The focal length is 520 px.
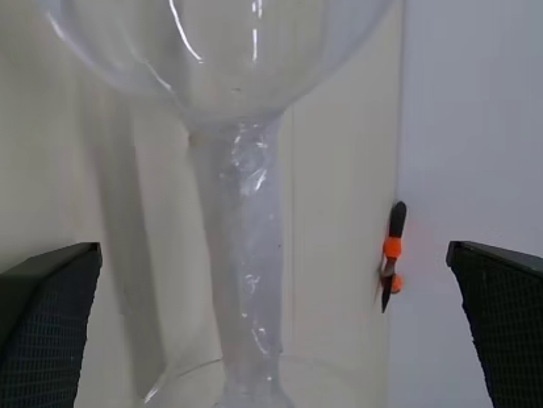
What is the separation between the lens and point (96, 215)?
118mm

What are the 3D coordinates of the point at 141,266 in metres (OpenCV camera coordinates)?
(-0.035, 0.017, 0.136)

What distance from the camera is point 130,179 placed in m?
0.128

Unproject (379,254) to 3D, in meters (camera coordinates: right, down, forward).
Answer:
(0.114, 0.055, 0.570)

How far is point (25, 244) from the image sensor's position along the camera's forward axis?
0.097 metres

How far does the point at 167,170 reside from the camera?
13.8cm

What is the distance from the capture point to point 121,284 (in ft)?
0.426

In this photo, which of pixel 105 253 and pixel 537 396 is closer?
pixel 537 396

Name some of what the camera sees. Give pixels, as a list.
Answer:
- thin stem (247, 250)

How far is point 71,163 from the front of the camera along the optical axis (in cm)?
10.8

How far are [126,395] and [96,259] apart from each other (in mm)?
65

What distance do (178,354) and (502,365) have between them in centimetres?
9.6

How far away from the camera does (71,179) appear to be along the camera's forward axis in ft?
0.356

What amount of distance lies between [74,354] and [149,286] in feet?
0.186

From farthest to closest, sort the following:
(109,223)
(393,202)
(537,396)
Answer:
(393,202), (109,223), (537,396)

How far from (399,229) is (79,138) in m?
0.528

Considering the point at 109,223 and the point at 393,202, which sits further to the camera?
the point at 393,202

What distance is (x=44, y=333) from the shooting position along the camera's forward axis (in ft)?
0.231
